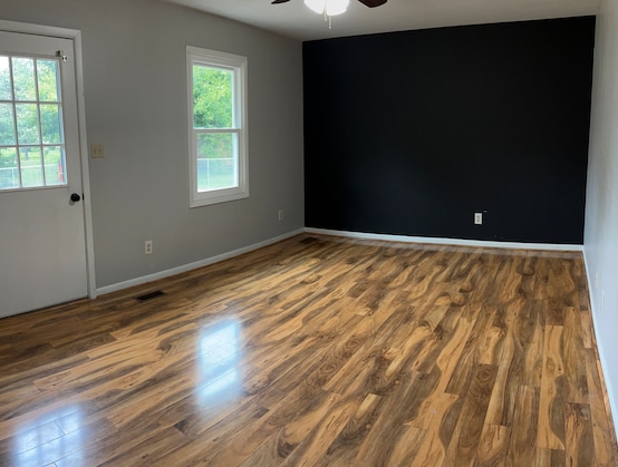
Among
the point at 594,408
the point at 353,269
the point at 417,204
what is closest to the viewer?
the point at 594,408

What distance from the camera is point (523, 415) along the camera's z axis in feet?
8.16

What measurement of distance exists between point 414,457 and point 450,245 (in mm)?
4131

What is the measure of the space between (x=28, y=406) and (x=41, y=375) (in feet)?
1.13

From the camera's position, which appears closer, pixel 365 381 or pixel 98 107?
pixel 365 381

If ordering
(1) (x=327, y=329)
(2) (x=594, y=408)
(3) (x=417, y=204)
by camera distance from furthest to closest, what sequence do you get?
1. (3) (x=417, y=204)
2. (1) (x=327, y=329)
3. (2) (x=594, y=408)

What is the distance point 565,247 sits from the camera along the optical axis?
18.7ft

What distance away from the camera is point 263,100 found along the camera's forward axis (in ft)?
19.2

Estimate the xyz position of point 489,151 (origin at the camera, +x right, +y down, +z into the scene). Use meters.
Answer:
(1.98, -0.91, 5.81)

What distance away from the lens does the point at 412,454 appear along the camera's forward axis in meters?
2.21

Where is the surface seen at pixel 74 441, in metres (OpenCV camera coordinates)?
(-1.02, 0.91, 2.27)

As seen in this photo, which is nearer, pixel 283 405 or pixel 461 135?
pixel 283 405

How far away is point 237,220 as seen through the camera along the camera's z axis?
5630 mm

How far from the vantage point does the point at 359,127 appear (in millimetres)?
6333

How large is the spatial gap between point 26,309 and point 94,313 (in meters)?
0.49

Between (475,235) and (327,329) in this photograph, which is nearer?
(327,329)

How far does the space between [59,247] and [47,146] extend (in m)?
0.76

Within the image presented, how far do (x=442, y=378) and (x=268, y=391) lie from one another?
3.08 feet

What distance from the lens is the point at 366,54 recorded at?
6.13m

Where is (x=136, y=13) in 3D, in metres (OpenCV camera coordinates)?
(-1.42, -1.81, 4.22)

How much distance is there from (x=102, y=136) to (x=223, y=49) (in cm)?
170

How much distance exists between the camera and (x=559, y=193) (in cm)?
562

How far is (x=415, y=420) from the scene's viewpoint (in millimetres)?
2454
